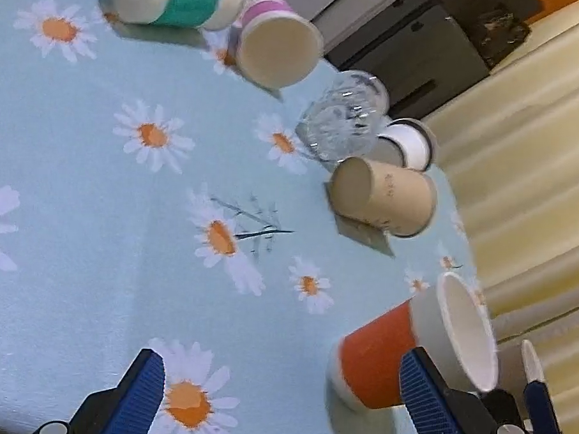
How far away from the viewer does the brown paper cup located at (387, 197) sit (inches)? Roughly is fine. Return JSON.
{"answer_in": 13}
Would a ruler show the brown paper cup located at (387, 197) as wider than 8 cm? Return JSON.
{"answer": false}
